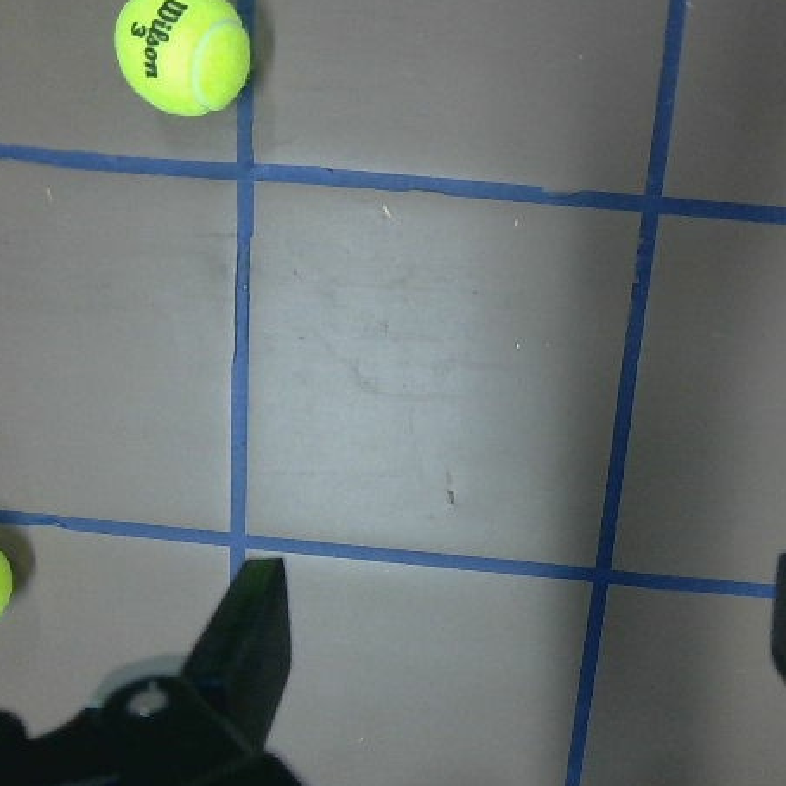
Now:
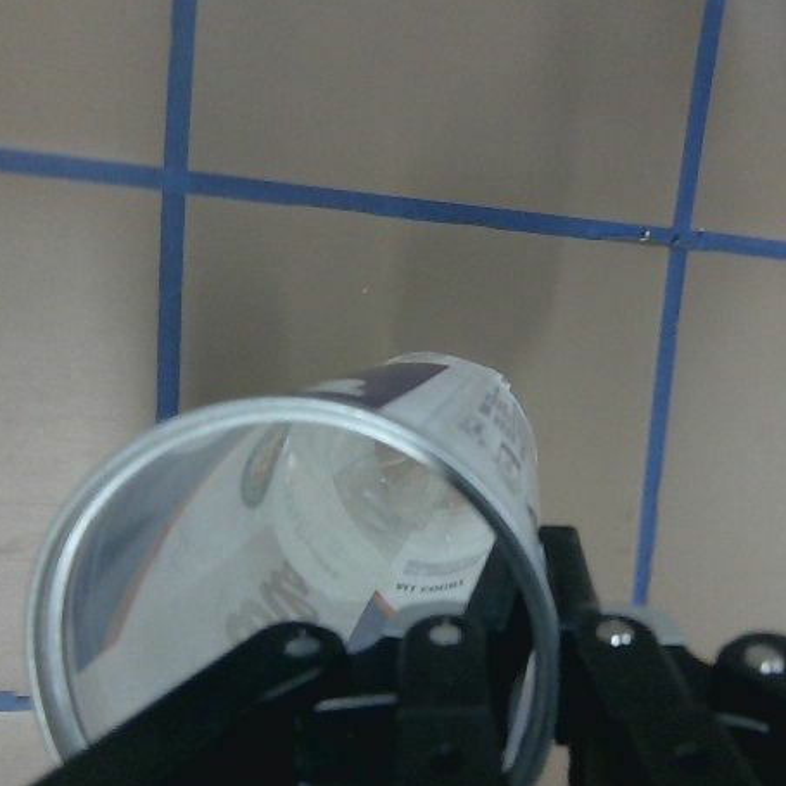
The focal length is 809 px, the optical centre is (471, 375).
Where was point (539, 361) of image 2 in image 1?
out of view
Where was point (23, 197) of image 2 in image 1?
out of view
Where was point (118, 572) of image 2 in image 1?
out of view
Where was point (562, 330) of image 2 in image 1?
out of view
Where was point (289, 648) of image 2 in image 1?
on the gripper
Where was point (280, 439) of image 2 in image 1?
out of view
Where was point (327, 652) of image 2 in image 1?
on the gripper
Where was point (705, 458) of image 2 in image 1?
out of view
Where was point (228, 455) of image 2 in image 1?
out of view
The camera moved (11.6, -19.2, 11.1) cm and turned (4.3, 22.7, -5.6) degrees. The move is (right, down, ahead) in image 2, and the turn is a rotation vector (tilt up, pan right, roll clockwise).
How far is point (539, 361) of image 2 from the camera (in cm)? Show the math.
Match in image 1: out of view, so can't triangulate
Estimated depth ≈ 42.9 cm
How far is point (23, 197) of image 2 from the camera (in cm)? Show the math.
Match in image 1: out of view, so can't triangulate
Estimated depth ≈ 33.6 cm
